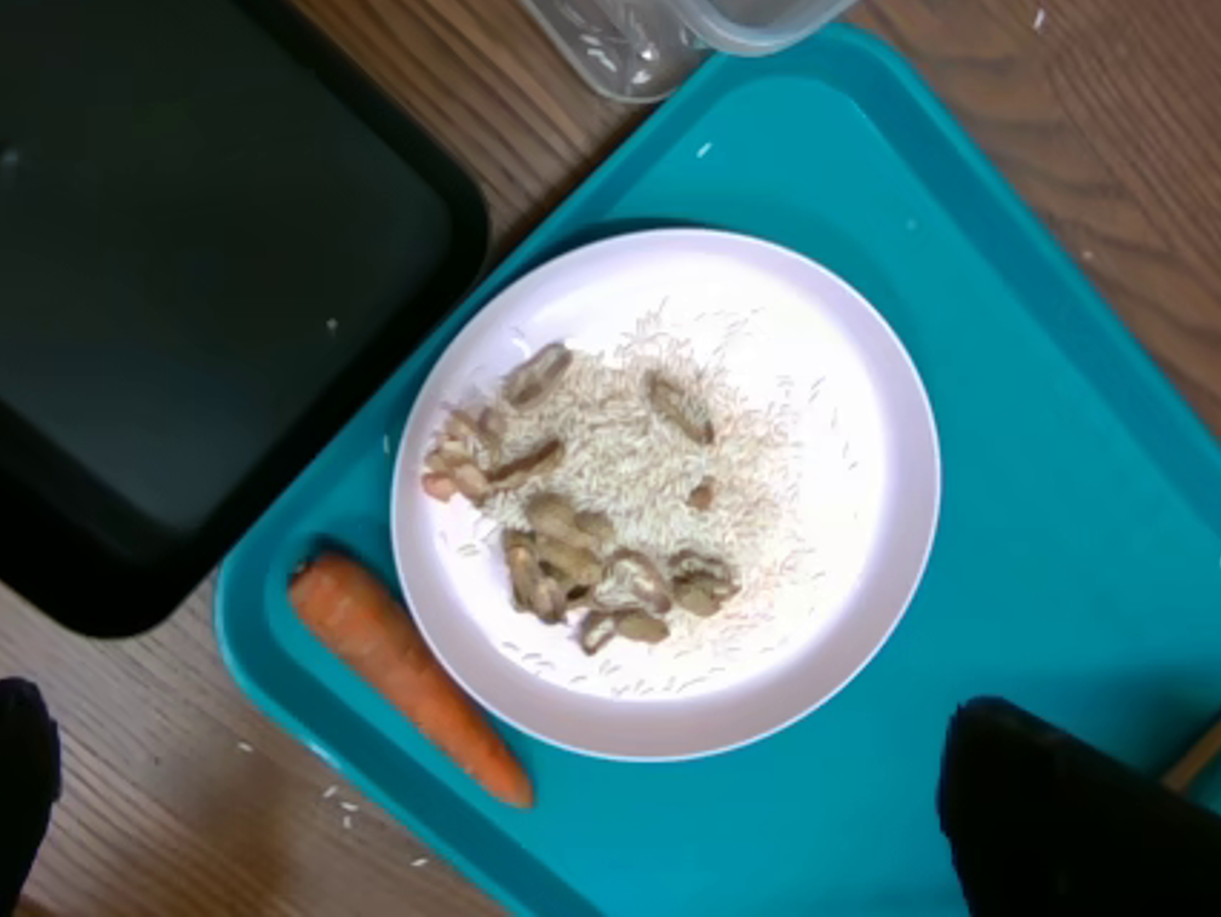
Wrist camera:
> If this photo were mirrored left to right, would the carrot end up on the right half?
yes
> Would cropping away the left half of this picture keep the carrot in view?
no
